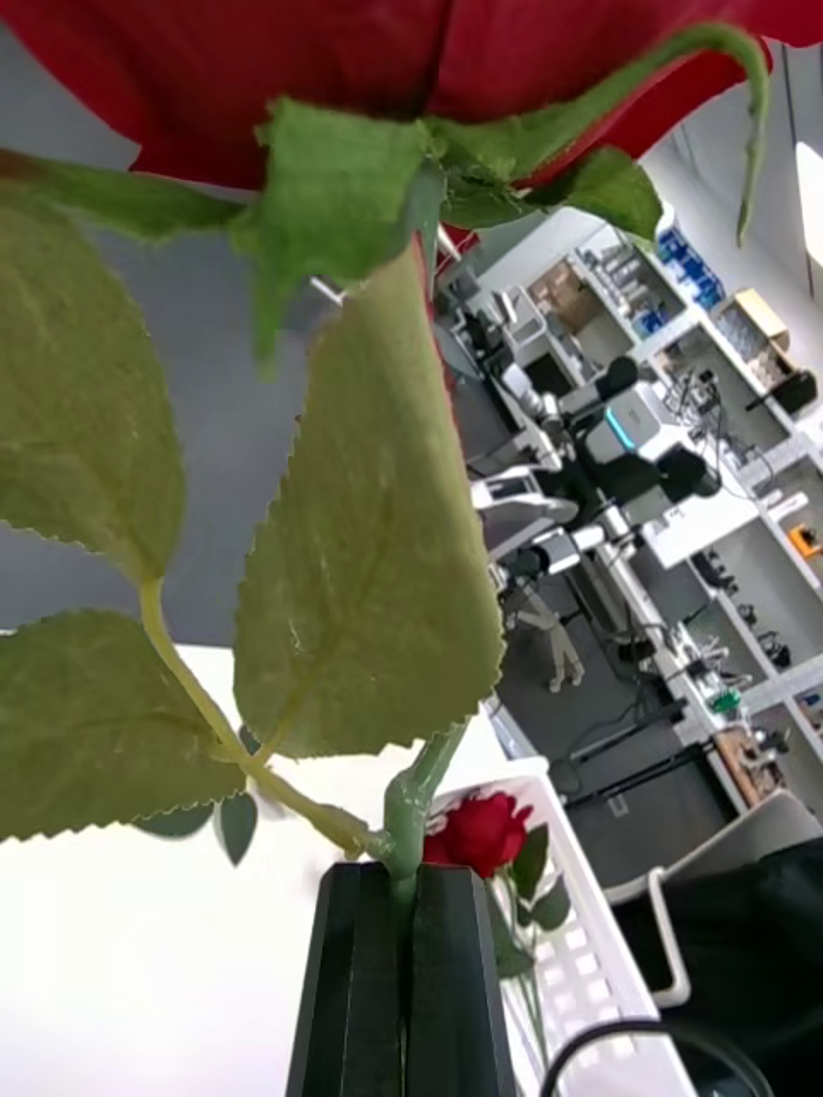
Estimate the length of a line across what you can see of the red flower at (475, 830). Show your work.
Actual span ~ 7.9 cm
Edges: (447, 823), (523, 842)
Span in pixels = sqrt((523 - 447)**2 + (842 - 823)**2) = 78 px
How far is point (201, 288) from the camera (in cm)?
294.4
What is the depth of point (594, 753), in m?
3.150
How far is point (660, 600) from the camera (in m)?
2.922
